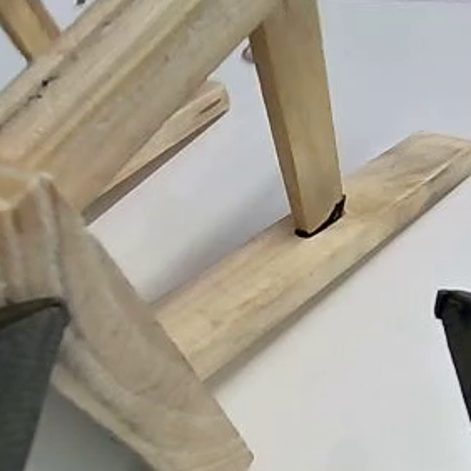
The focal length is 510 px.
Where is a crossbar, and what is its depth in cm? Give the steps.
Pixel: (301, 111)
Edges: (266, 108), (329, 100)
Apparent size = √((329 − 266)² + (108 − 100)²) = 64 px
Actual size ≈ 2.4 cm
Depth = focal length × actual size ÷ apparent size = 510 × 2.4 ÷ 64 = 19.1 cm
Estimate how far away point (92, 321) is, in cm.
11.2
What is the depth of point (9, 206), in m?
0.09
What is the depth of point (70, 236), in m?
0.10
